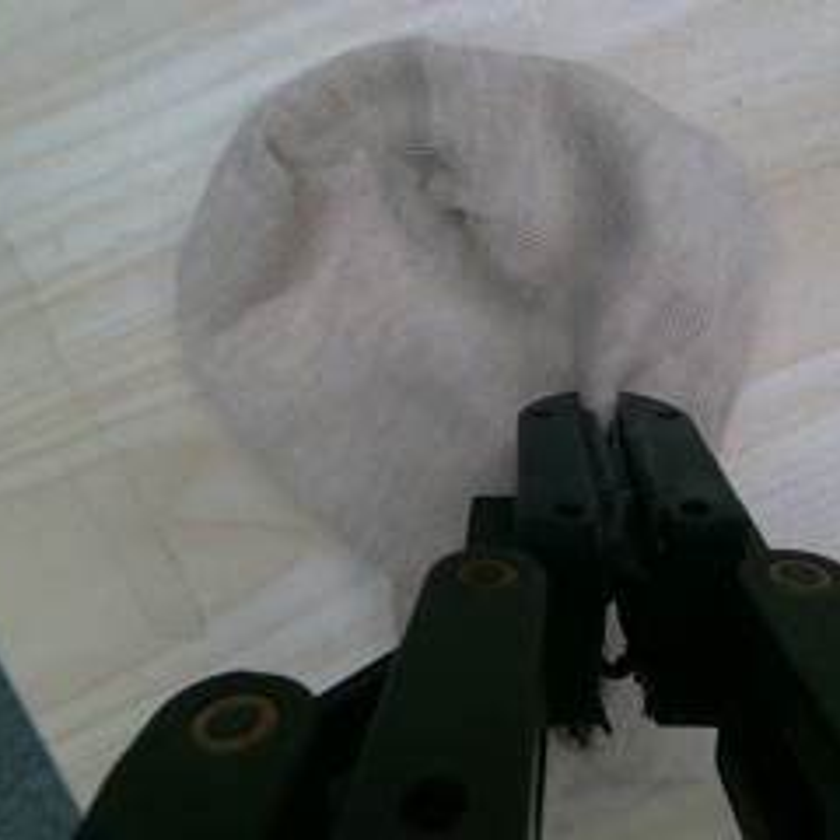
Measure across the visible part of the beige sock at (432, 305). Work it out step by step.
True span ≈ 9.4 cm
Endpoints: (227, 421), (718, 144)
Span in the image = √((718 - 227)² + (421 - 144)²) = 564 px
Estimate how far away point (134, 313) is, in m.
0.128
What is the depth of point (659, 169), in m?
0.102
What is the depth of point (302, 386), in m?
0.129
